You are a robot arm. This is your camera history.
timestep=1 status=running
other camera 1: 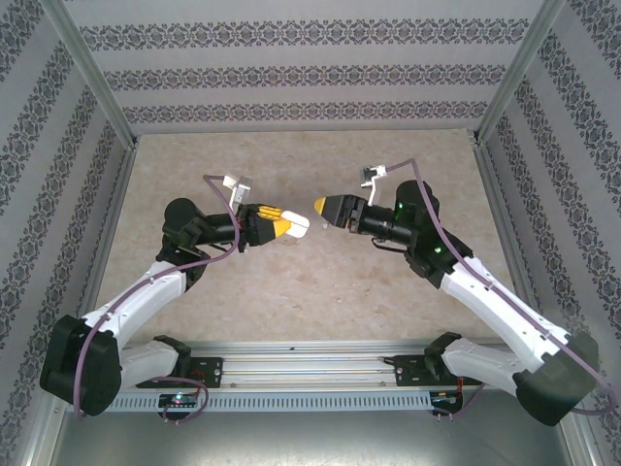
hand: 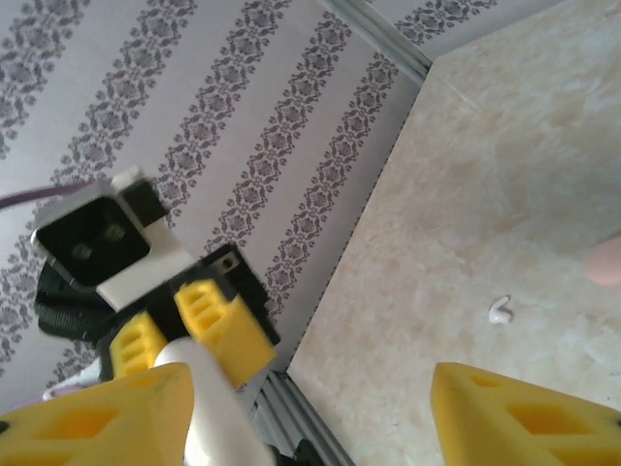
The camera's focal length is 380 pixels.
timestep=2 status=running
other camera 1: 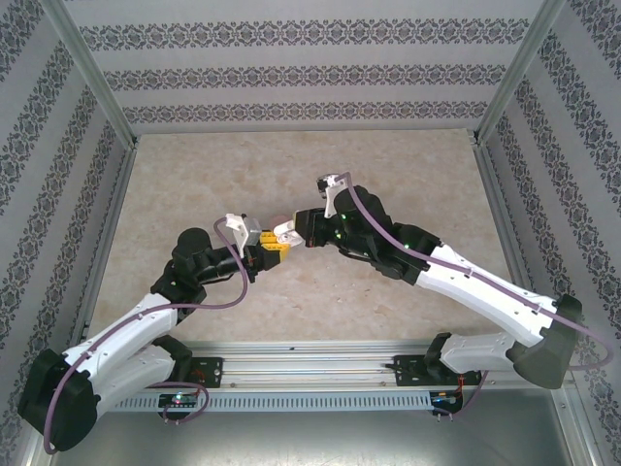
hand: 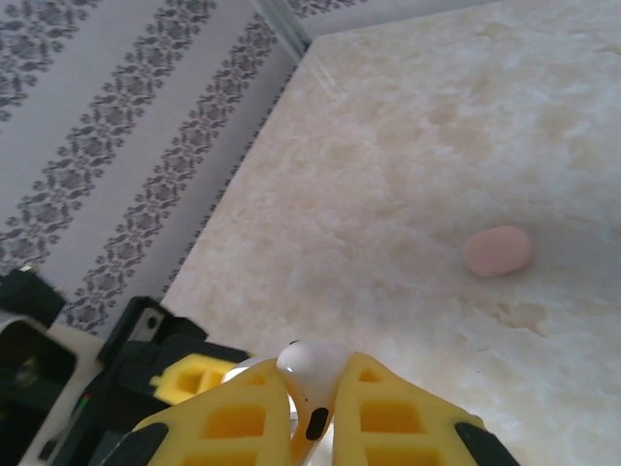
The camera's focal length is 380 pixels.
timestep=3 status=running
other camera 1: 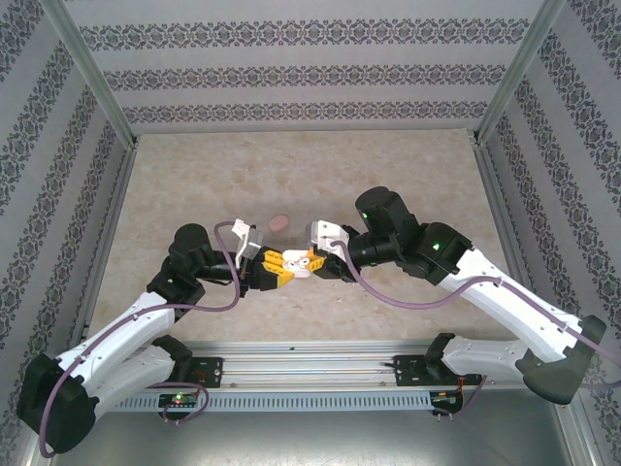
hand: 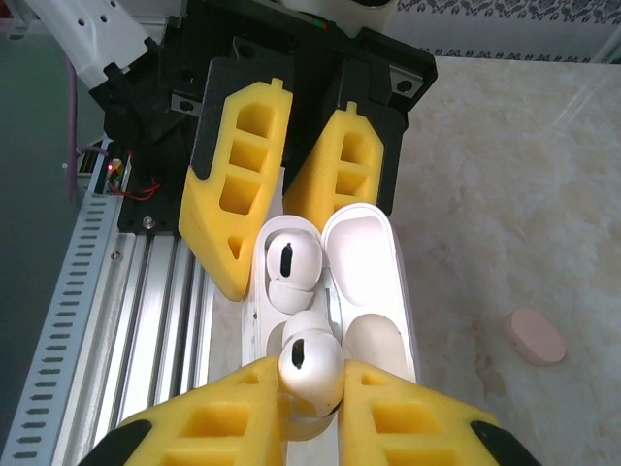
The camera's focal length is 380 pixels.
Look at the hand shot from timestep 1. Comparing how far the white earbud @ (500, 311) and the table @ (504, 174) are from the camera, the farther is the table.
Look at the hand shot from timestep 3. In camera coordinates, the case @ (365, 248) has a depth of 103 mm.
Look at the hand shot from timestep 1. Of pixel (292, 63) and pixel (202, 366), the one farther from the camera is pixel (292, 63).
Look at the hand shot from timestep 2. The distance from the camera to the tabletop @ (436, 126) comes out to 491 mm.
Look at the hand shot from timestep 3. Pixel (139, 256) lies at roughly 412 mm from the camera.
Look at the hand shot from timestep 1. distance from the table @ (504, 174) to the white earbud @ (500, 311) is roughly 191 mm
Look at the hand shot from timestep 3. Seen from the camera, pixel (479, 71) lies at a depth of 628 mm.
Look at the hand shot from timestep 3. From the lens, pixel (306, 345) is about 80 mm away.
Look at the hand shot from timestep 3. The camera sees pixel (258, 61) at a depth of 117 mm.
